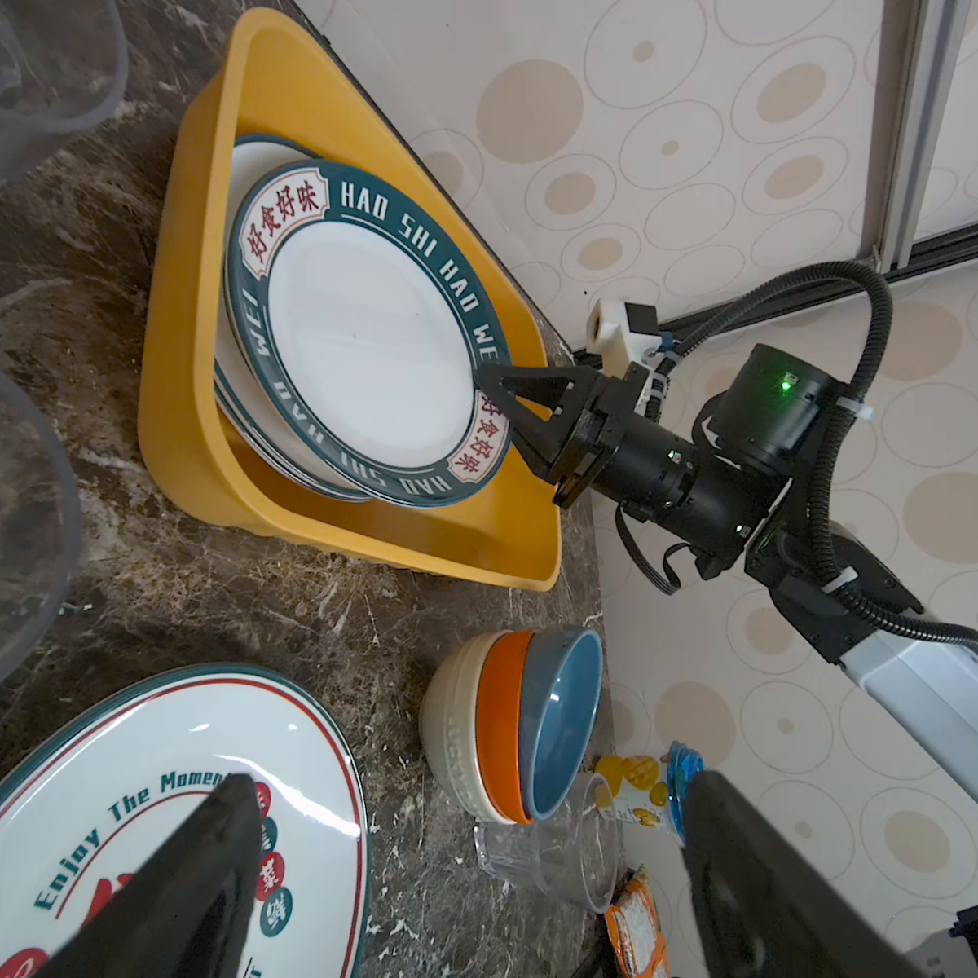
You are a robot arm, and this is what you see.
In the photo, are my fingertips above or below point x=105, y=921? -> Above.
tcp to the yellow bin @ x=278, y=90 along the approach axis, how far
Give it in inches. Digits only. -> 11.4
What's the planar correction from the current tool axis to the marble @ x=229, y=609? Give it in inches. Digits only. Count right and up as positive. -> (-4.6, -3.3)
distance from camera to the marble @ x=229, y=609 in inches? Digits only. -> 10.7
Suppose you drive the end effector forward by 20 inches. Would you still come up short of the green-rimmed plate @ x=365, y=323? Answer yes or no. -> No.
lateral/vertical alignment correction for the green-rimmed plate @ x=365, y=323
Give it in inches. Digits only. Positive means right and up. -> (-2.4, 0.8)
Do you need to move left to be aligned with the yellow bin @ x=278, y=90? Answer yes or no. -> Yes.
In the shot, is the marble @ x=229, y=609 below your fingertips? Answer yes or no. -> No.
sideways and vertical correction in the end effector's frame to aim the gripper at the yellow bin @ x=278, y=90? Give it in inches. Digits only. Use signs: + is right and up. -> (-3.8, 5.3)
